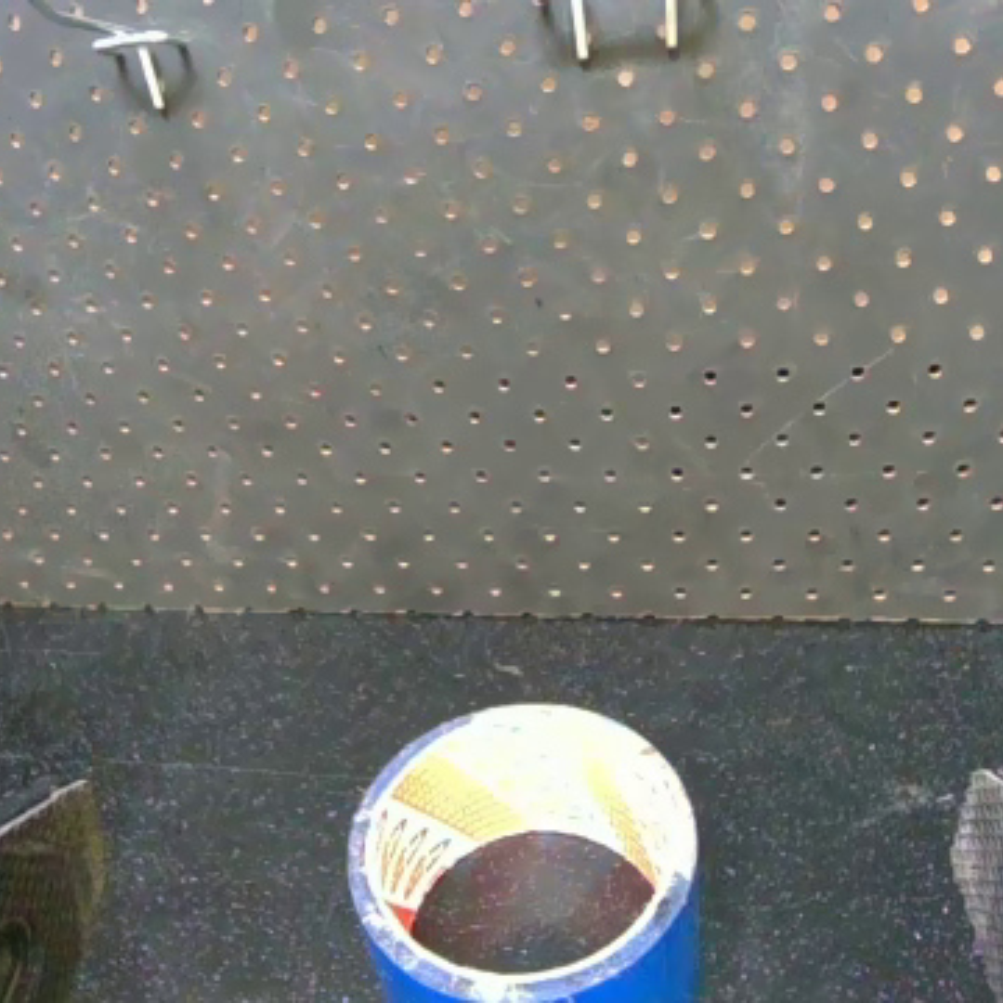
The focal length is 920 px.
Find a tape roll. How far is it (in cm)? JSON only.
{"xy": [533, 770], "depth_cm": 27.2}
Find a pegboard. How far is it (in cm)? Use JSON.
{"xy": [881, 310], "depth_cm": 30.6}
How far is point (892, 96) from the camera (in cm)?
27.9
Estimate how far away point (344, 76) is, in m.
0.307
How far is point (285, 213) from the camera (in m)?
0.333
